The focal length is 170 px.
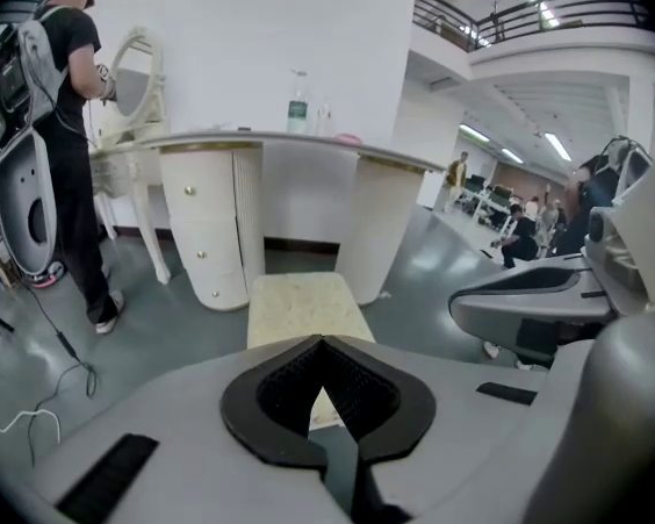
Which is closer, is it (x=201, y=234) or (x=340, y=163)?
(x=201, y=234)

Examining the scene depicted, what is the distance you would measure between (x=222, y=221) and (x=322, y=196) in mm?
680

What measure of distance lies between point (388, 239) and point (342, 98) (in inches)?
29.12

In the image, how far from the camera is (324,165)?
93.1cm

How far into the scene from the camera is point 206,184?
1.386 ft

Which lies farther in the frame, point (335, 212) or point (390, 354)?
point (335, 212)

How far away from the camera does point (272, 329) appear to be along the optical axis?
32.0 cm

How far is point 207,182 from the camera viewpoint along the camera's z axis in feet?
1.388

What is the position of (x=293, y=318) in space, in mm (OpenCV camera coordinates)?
(-69, 118, 348)

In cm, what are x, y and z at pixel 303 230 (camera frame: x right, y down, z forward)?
(-16.2, -21.4, 117.1)

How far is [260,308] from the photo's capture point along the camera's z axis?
35.2cm

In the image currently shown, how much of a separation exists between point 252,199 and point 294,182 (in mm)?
480

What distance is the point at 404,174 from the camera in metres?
0.542

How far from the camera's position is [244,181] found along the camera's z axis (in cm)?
50.5

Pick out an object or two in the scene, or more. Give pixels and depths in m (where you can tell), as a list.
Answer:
- bottle [297, 106]: 0.594 m
- table [289, 145]
- stool [297, 301]: 0.385 m

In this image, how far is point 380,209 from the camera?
24.80 inches

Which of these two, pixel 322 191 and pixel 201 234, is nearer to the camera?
pixel 201 234

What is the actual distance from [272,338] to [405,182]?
624 mm
